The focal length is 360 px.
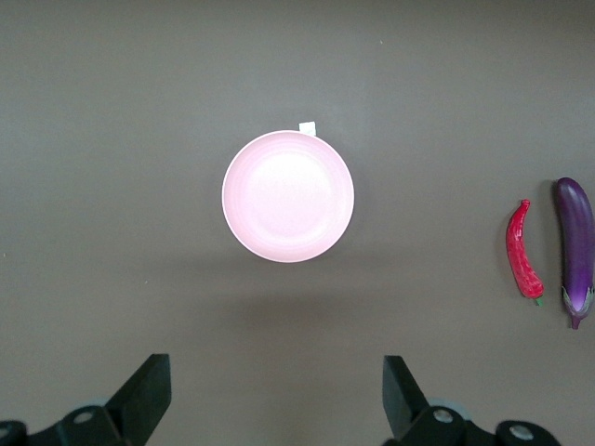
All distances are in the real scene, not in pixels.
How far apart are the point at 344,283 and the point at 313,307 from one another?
6.3 centimetres

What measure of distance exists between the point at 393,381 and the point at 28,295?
656 mm

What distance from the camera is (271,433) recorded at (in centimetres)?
61.8

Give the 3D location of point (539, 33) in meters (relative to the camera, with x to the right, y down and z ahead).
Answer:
(0.362, -0.293, 0.541)

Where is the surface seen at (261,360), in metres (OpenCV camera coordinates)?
(-0.065, 0.224, 0.602)

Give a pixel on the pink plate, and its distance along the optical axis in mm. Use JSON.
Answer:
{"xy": [287, 196], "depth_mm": 562}

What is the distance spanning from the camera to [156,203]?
0.563m

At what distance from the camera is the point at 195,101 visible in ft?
1.788

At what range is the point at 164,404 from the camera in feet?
0.474

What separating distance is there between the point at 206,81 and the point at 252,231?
23.8 cm

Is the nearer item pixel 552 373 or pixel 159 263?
pixel 159 263

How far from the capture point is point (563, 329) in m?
0.606

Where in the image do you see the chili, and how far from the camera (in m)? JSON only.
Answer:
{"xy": [523, 262], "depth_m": 0.573}

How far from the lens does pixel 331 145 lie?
0.558 meters

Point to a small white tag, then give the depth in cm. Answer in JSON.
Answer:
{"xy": [307, 128], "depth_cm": 55.4}

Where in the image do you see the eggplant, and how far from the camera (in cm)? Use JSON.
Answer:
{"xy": [576, 247], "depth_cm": 55.9}

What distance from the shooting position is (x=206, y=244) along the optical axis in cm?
57.4

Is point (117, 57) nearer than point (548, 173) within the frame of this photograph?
Yes

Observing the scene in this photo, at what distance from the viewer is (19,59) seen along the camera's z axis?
20.93 inches

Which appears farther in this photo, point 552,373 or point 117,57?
point 552,373
